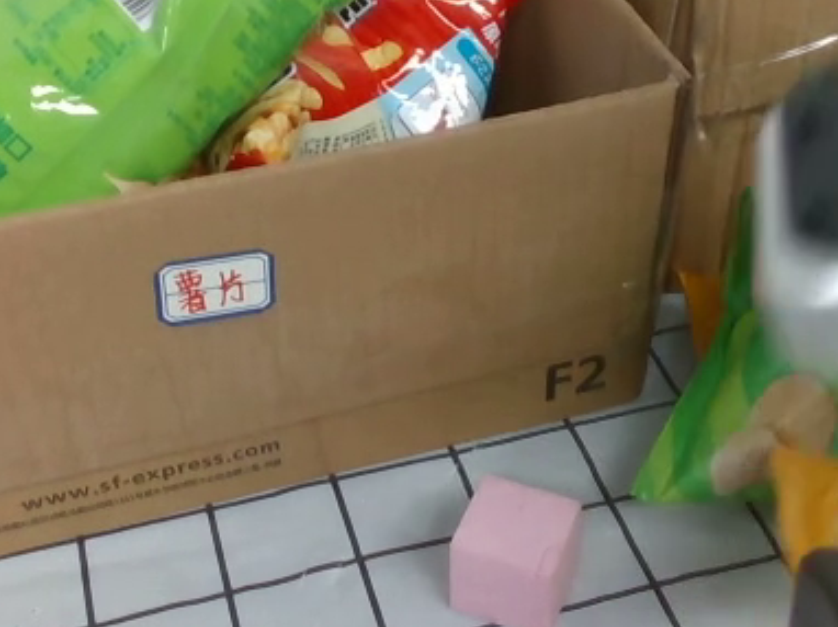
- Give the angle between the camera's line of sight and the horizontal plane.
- About 42°
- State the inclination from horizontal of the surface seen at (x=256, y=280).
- About 88°
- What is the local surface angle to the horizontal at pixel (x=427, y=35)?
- About 38°
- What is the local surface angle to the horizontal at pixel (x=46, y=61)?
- About 45°
